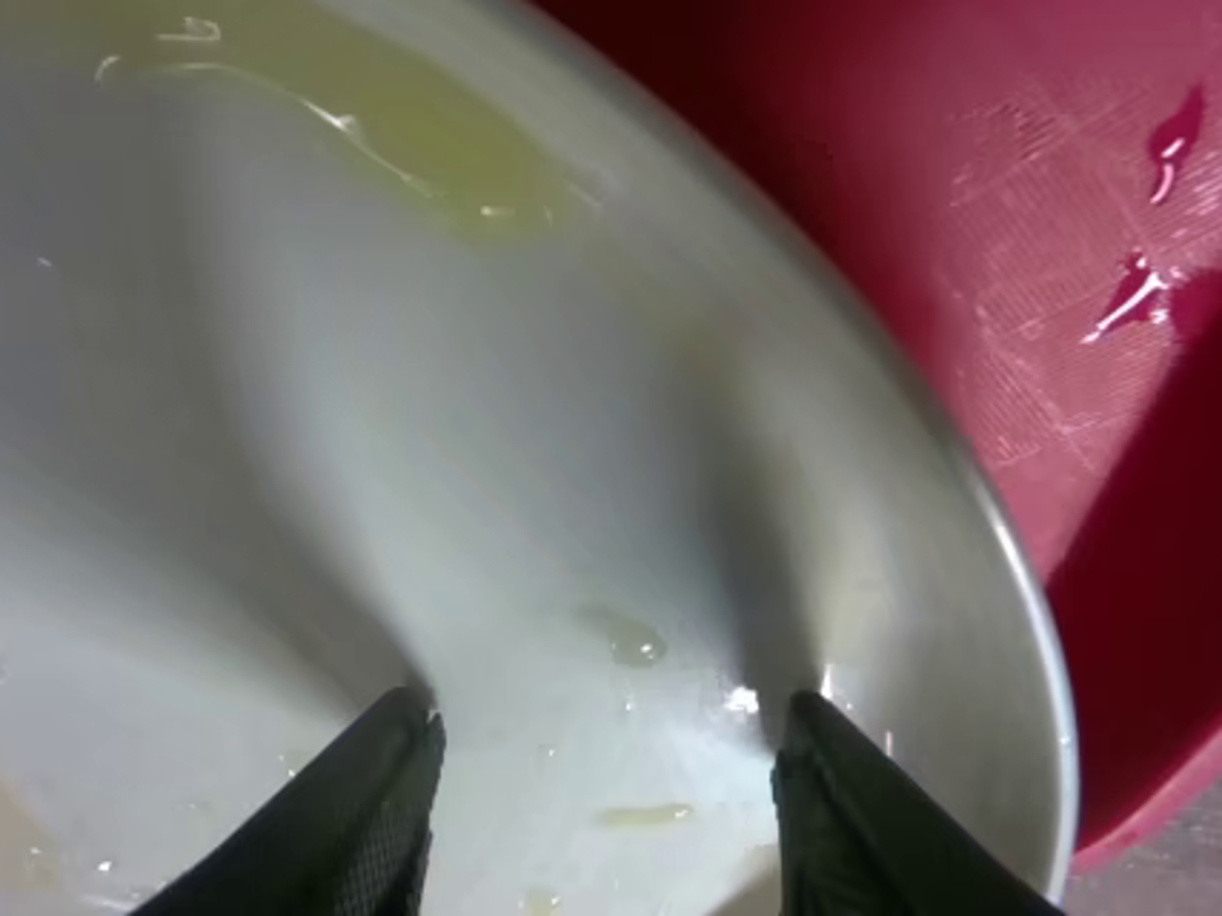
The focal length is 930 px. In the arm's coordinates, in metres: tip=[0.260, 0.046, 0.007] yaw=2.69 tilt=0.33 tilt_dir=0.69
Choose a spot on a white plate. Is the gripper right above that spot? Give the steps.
White plate: at (279, 370)
Spot straight below the gripper: (600, 713)
Error right in the picture: about -0.029 m
Error up in the picture: about 0.038 m
Picture right, in the arm's axes = (cos(yaw), sin(yaw)) = (cos(2.69), sin(2.69)) = (-0.900, 0.436)
Picture up, in the arm's axes = (-sin(yaw), cos(yaw)) = (-0.436, -0.900)
Move = error right * picture right + error up * picture up = -0.029 * (-0.900, 0.436) + 0.038 * (-0.436, -0.900) = (0.010, -0.047) m
New position = tip + move = (0.260, 0.046) + (0.010, -0.047) = (0.270, -0.001) m
Distance to move = sqrt(0.010^2 + (-0.047)^2) = 0.048 m
Lined up (within 0.02 m)? 0.048 >= 0.02, so no
